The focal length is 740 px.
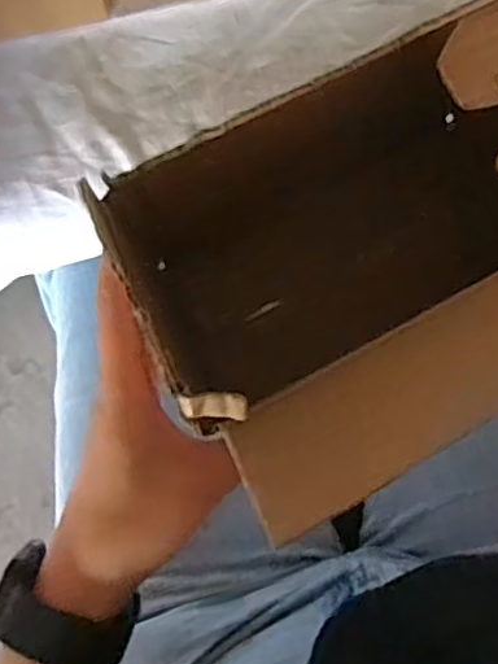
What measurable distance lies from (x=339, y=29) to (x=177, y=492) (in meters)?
0.281

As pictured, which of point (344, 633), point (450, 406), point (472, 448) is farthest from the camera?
point (472, 448)

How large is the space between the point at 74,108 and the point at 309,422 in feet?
0.900

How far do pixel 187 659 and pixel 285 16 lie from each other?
0.385 m

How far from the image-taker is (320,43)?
0.422 metres

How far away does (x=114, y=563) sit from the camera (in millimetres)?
312

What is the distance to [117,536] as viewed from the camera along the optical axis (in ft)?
1.021

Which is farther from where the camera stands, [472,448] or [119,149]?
[472,448]

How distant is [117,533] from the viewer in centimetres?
31.1

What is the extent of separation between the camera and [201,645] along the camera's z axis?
47.1cm

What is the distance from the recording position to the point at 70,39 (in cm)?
42.1

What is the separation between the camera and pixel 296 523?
223 millimetres

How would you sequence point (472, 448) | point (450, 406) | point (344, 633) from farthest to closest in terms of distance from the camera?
point (472, 448)
point (344, 633)
point (450, 406)

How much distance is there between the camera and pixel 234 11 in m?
0.419

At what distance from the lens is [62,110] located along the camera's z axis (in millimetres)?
425

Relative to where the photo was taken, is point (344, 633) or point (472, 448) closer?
point (344, 633)

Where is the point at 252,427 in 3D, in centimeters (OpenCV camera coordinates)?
(0.2, 2.9, 24.4)

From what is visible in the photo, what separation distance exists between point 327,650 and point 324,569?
0.092 m

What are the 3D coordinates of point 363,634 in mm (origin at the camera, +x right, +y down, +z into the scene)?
(59, 147, 392)

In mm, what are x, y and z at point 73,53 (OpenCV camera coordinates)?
(-103, -166, 421)
